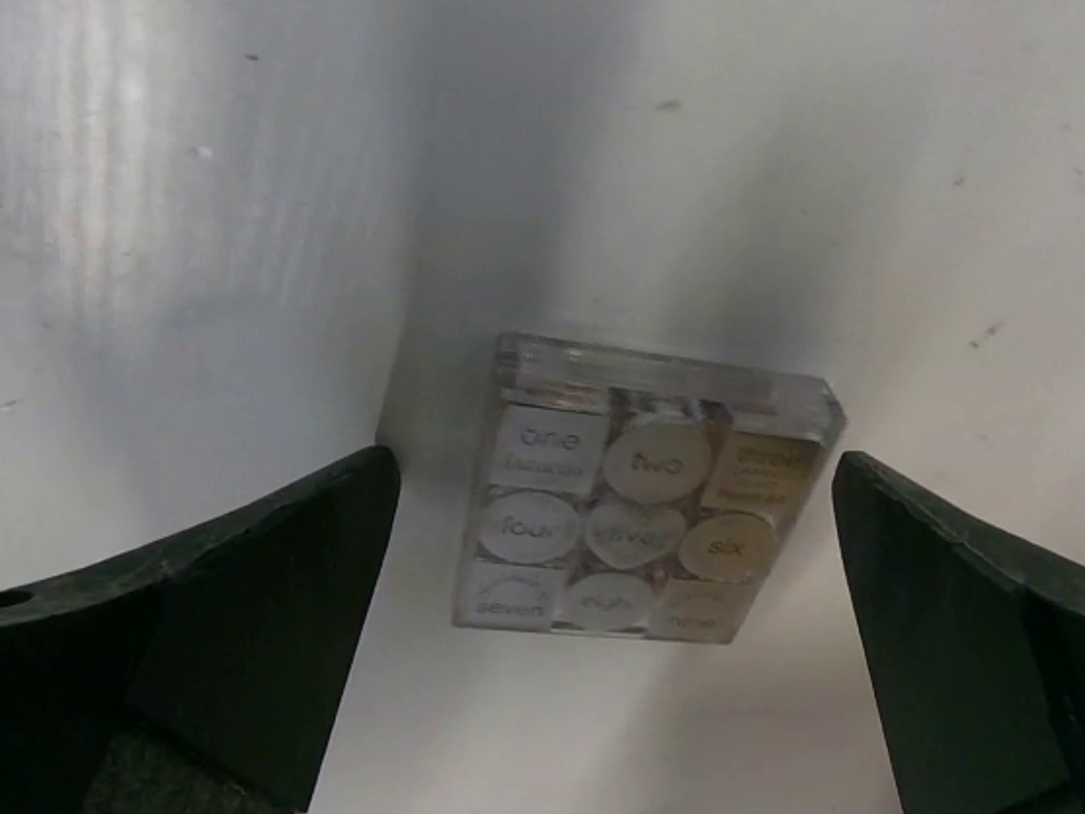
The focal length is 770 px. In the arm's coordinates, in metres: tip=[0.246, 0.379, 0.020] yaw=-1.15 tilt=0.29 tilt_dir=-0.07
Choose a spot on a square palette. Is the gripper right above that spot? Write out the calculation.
Square palette: at (635, 520)
Going straight down, the gripper lands at: (611, 465)
Offset right in the picture ≈ 0.003 m
Offset up in the picture ≈ -0.005 m
Picture right, in the arm's axes = (cos(yaw), sin(yaw)) = (cos(-1.15), sin(-1.15)) = (0.408, -0.913)
Picture up, in the arm's axes = (-sin(yaw), cos(yaw)) = (0.913, 0.408)
Move = offset right * picture right + offset up * picture up = 0.003 * (0.408, -0.913) + (-0.005) * (0.913, 0.408) = (-0.003, -0.005) m
Target = tip + move = (0.246, 0.379) + (-0.003, -0.005) = (0.243, 0.374) m
Length of the move = sqrt((-0.003)^2 + (-0.005)^2) = 0.006 m
Lined up (within 0.02 m)? 0.006 < 0.02, so yes
